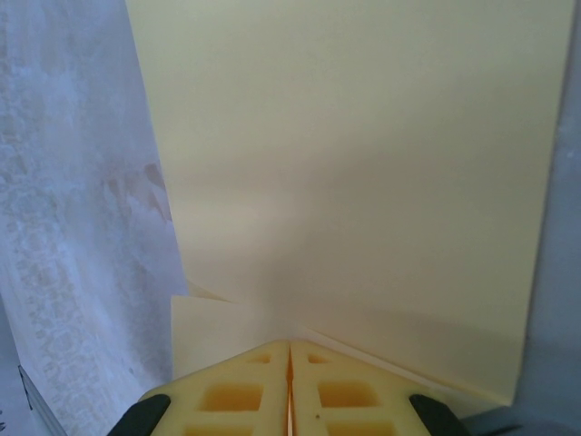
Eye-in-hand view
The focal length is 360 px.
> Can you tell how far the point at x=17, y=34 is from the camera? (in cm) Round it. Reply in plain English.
In camera coordinates, the point at x=17, y=34 has a depth of 18 centimetres.
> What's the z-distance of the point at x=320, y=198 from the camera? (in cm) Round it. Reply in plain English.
The z-distance from the camera to the point at x=320, y=198 is 7 centimetres.
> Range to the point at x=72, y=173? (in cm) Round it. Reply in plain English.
The camera sees the point at x=72, y=173 at a depth of 17 centimetres.
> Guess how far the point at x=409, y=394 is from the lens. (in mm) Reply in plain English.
Measured from the camera, the point at x=409, y=394 is 63 millimetres away.
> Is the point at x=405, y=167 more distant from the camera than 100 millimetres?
No.
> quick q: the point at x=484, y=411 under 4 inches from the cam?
Yes.
